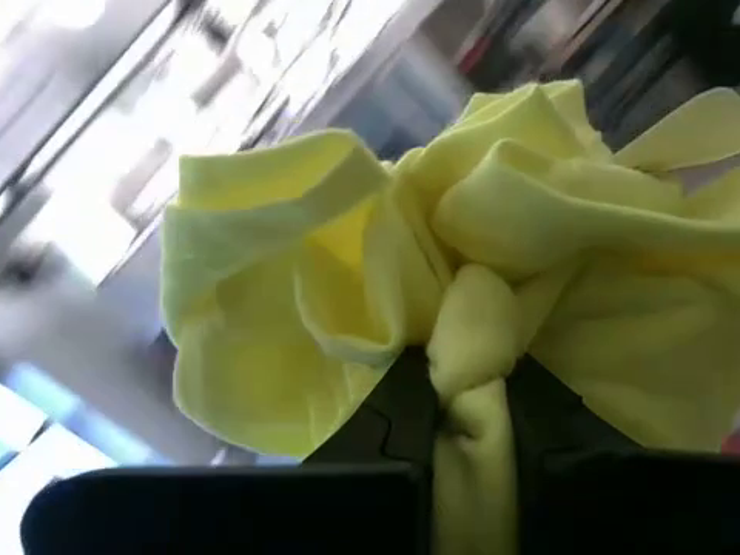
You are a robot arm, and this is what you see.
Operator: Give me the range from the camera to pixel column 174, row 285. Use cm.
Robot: 11.5cm
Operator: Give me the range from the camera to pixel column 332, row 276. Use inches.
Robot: 4.3in
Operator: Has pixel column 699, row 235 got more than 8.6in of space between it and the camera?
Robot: Nope
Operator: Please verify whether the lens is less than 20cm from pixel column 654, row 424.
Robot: Yep
